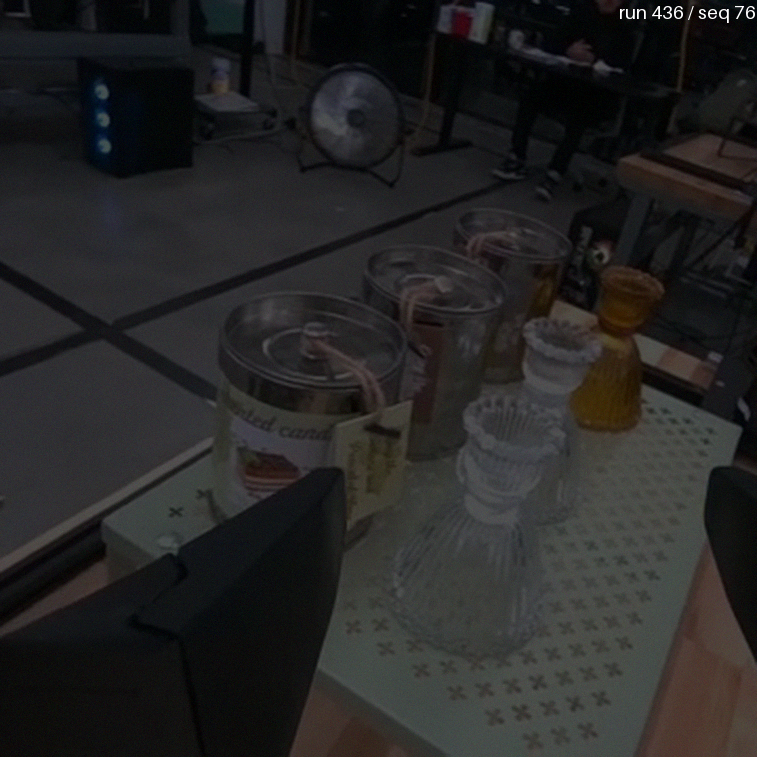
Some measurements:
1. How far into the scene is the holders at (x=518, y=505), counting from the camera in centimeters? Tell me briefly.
25.7 centimeters from the camera.
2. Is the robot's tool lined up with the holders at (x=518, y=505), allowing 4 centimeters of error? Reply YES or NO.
NO.
